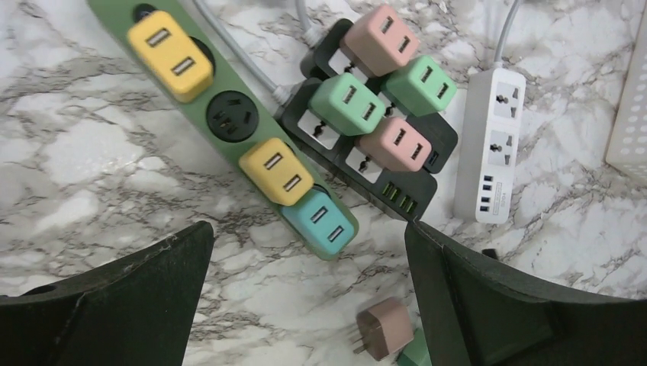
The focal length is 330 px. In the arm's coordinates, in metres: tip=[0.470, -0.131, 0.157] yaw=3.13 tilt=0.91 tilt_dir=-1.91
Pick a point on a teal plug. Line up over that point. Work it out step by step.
Teal plug: pixel (317, 219)
Spot straight below the gripper: (252, 204)
Error right in the image ≈ 0.027 m
Error up in the image ≈ -0.004 m
Image right, in the arm's axes = (cos(yaw), sin(yaw)) = (cos(3.13), sin(3.13)) = (-1.000, 0.012)
Image up, in the arm's axes = (-sin(yaw), cos(yaw)) = (-0.012, -1.000)
Move = error right * image right + error up * image up = 0.027 * (-1.000, 0.012) + (-0.004) * (-0.012, -1.000) = (-0.027, 0.004) m
Goal = tip + move = (0.470, -0.131) + (-0.027, 0.004) = (0.443, -0.127) m
Distance to move = sqrt((-0.027)^2 + 0.004^2) = 0.027 m
Already lined up (within 0.02 m)? 0.027 >= 0.02, so no
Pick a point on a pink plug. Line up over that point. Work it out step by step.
Pink plug: pixel (396, 146)
Spot straight below the gripper: (252, 204)
Error right in the image ≈ 0.086 m
Error up in the image ≈ 0.045 m
Image right, in the arm's axes = (cos(yaw), sin(yaw)) = (cos(3.13), sin(3.13)) = (-1.000, 0.012)
Image up, in the arm's axes = (-sin(yaw), cos(yaw)) = (-0.012, -1.000)
Move = error right * image right + error up * image up = 0.086 * (-1.000, 0.012) + 0.045 * (-0.012, -1.000) = (-0.087, -0.044) m
Goal = tip + move = (0.470, -0.131) + (-0.087, -0.044) = (0.383, -0.175) m
Distance to move = sqrt((-0.087)^2 + (-0.044)^2) = 0.097 m
Already lined up (within 0.02 m)? 0.097 >= 0.02, so no
